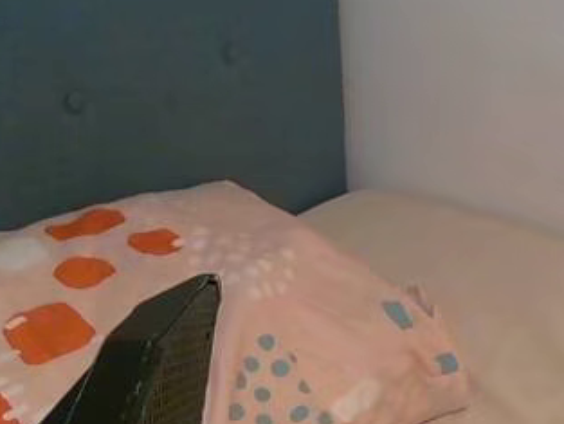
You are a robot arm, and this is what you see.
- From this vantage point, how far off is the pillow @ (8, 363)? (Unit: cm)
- Roughly 51.9cm.
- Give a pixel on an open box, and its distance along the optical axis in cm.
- I can't find the open box in this picture.
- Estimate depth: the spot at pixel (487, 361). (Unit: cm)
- That's 73.9cm.
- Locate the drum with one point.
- This photo doesn't show any drum.
